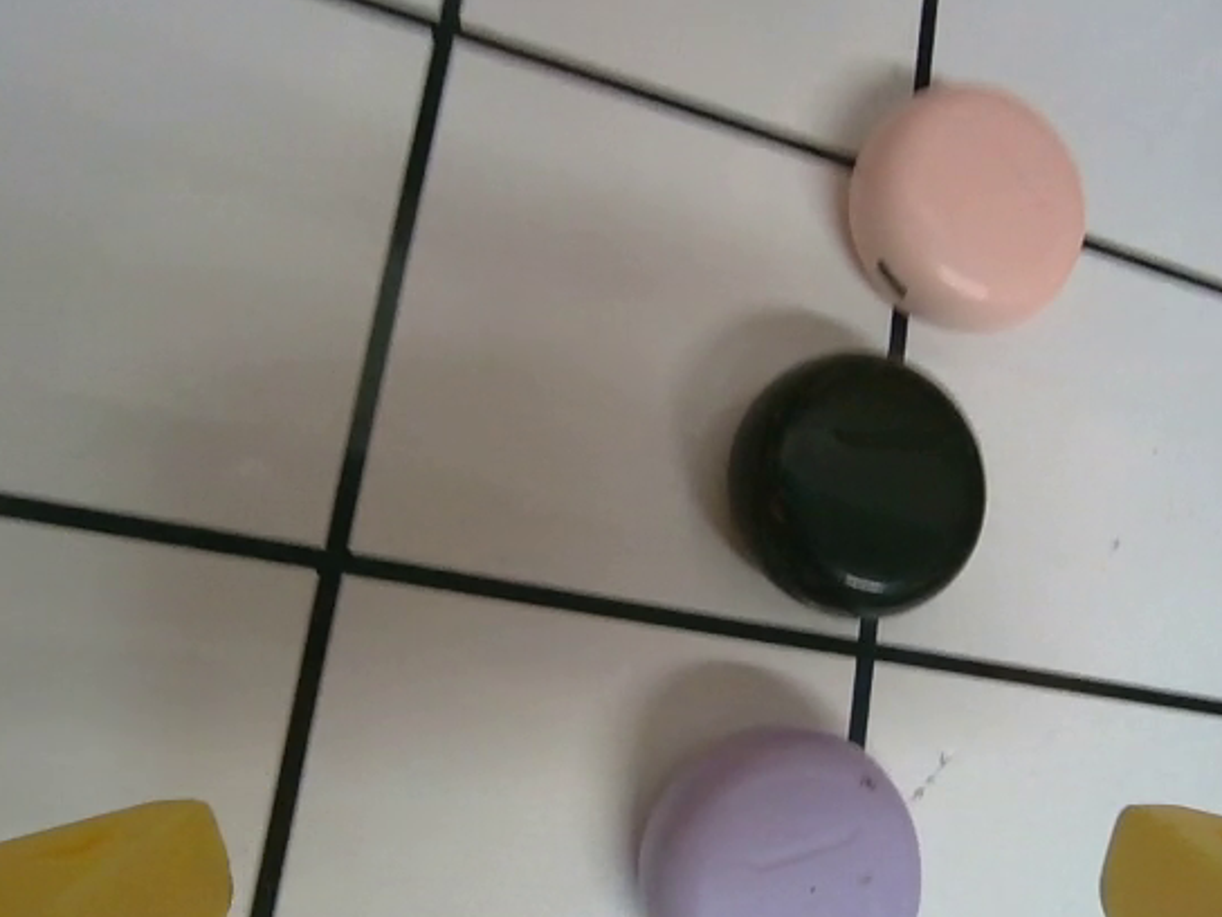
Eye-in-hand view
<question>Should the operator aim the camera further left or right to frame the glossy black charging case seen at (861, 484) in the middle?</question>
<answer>right</answer>
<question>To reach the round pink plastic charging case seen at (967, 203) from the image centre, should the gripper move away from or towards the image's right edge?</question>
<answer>towards</answer>
